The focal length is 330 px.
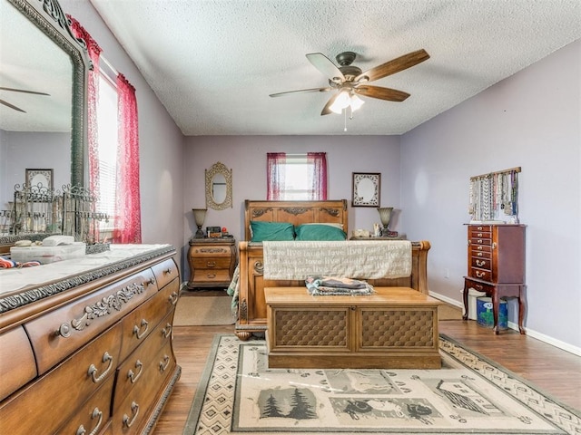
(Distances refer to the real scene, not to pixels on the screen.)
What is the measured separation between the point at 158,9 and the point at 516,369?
141 inches

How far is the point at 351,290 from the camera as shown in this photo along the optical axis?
2.48 metres

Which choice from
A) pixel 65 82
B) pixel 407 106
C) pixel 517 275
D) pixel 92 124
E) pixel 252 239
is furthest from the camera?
pixel 252 239

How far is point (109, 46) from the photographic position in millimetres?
2570

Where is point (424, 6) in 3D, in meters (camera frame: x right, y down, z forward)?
(0.93, -1.47, 2.27)

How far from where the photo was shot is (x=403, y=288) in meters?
2.74

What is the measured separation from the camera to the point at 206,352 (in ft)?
8.55

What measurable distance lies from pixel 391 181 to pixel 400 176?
0.61ft

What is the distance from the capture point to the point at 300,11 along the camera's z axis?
2326 mm

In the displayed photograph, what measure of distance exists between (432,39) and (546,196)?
173 centimetres

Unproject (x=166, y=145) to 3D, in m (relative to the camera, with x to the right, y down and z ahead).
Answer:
(-1.67, -0.97, 4.41)

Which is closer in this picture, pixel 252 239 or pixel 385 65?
pixel 385 65

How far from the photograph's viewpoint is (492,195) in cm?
360

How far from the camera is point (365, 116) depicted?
4.80m

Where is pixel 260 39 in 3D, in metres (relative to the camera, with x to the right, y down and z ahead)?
(-0.24, -1.46, 2.68)

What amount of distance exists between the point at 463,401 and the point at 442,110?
149 inches

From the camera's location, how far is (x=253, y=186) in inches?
226

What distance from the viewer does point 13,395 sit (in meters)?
0.64

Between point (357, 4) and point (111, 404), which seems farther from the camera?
point (357, 4)

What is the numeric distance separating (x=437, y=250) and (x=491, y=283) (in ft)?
5.05

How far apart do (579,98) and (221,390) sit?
139 inches

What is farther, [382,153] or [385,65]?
[382,153]

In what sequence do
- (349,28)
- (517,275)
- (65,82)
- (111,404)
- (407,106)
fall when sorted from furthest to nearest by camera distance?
1. (407,106)
2. (517,275)
3. (349,28)
4. (65,82)
5. (111,404)
